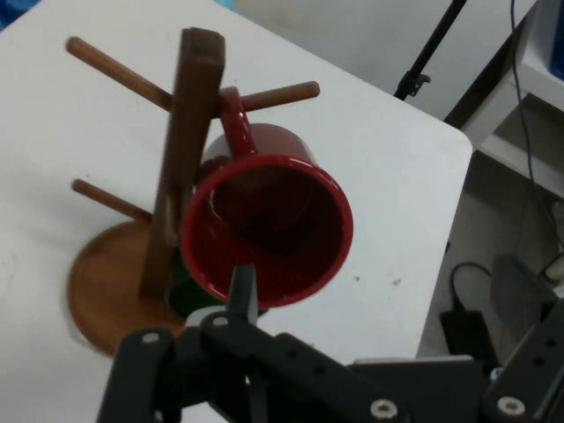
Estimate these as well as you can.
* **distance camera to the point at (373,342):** 556 millimeters
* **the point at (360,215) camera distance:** 640 millimeters
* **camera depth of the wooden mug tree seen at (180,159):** 316 millimeters
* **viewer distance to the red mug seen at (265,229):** 398 millimeters
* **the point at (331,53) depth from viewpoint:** 1209 millimeters
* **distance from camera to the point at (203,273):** 308 millimeters
